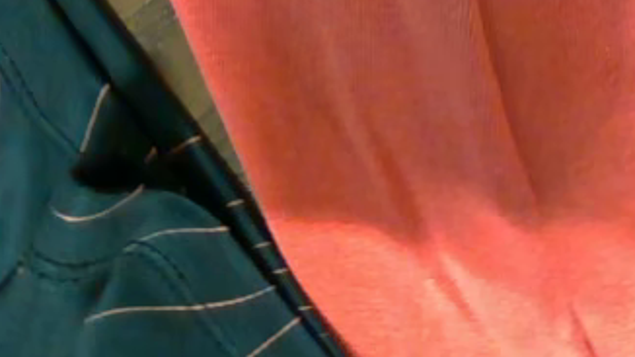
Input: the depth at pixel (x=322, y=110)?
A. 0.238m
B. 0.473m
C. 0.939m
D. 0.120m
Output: D
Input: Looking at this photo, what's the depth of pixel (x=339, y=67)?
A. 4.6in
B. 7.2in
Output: A
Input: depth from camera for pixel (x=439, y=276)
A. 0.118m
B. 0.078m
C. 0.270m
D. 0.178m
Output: A
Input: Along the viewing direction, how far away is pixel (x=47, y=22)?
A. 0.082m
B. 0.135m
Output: B
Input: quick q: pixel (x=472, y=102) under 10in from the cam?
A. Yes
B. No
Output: A
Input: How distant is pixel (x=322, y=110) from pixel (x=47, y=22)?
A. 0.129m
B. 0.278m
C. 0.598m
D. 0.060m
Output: D
